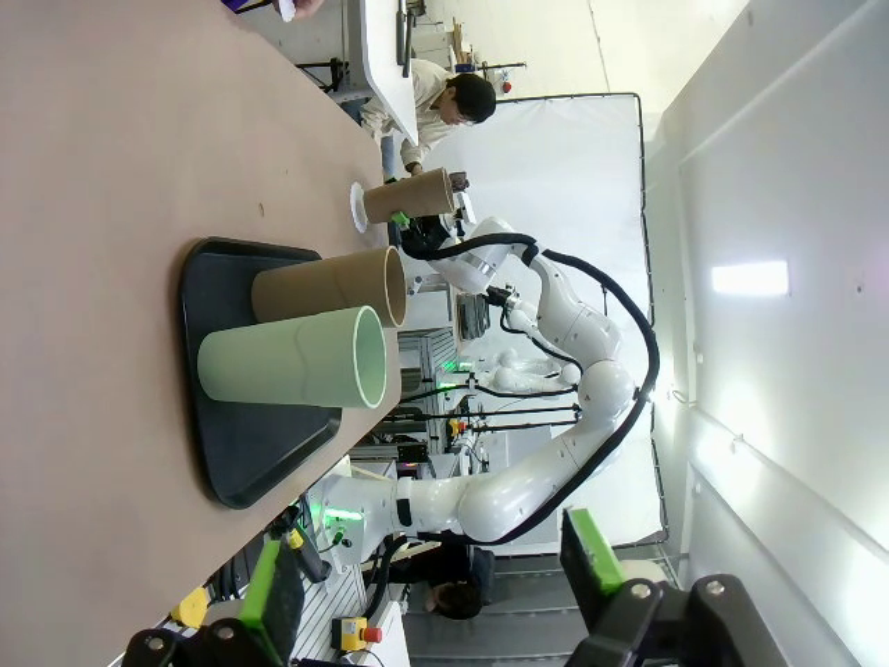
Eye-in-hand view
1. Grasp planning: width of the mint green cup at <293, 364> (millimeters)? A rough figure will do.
Approx. 71 millimetres.
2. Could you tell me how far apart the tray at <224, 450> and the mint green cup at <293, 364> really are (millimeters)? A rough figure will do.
Approx. 141 millimetres.
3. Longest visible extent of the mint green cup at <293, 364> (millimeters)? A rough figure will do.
Approx. 177 millimetres.
